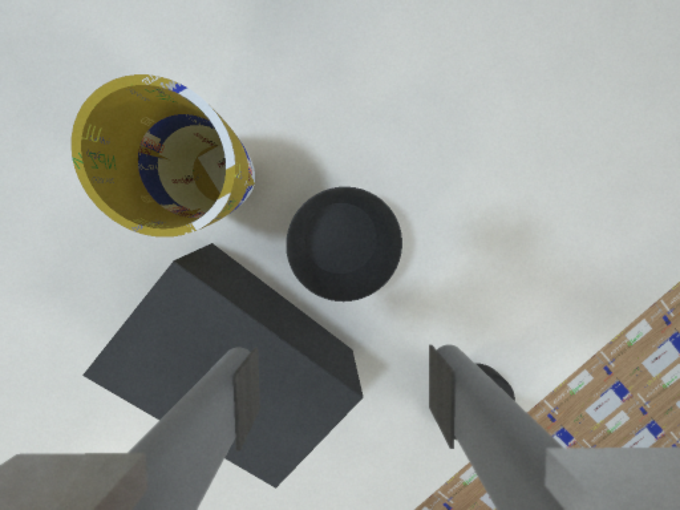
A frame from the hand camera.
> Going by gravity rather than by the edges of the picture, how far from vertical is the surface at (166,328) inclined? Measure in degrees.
90
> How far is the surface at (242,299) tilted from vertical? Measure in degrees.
0
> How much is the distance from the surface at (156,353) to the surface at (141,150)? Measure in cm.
14
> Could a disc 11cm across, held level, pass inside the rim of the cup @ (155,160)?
Nope
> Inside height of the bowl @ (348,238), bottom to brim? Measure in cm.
4
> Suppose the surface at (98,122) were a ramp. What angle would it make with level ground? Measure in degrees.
88
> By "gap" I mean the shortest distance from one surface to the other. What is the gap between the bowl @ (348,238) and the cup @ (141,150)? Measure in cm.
4
